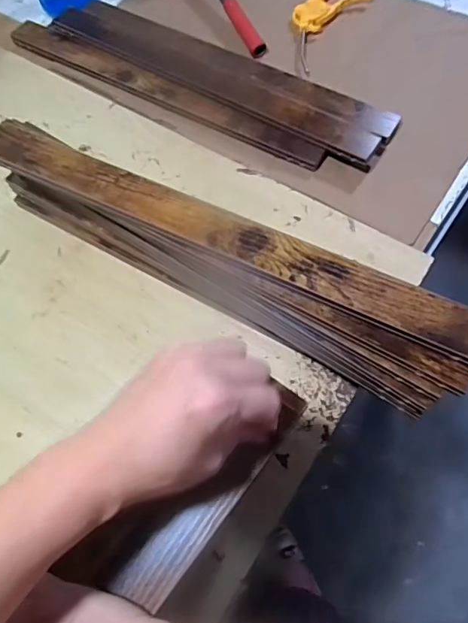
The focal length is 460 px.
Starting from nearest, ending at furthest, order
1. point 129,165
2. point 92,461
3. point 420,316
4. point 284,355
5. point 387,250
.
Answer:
point 92,461 → point 420,316 → point 284,355 → point 387,250 → point 129,165

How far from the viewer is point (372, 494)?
1.27 meters

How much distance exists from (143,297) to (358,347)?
0.921 ft

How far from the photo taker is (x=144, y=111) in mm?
709

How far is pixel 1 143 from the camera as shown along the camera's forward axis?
510mm

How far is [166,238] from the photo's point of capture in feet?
1.52

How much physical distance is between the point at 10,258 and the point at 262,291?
0.36 m

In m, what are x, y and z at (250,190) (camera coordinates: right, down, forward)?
(0.022, -0.162, 0.633)

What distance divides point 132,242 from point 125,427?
12.73 inches

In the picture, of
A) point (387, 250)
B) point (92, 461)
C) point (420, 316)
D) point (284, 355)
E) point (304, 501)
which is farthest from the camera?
point (304, 501)

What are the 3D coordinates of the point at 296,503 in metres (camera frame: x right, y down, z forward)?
(0.168, 0.512, 1.212)

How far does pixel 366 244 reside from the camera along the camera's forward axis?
23.16 inches

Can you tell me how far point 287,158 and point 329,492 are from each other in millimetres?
939

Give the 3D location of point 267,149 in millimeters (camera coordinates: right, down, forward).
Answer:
(47, -226, 659)

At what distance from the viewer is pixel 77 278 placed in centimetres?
59.5

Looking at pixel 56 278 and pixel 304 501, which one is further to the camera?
pixel 304 501

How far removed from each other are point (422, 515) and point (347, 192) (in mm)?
1048

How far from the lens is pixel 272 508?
1.518 feet

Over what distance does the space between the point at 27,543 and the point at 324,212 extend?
508mm

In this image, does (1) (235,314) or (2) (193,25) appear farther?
(2) (193,25)

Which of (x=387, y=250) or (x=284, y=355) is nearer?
(x=284, y=355)

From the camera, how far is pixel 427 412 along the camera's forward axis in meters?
1.37

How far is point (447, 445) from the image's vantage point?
134.7 centimetres
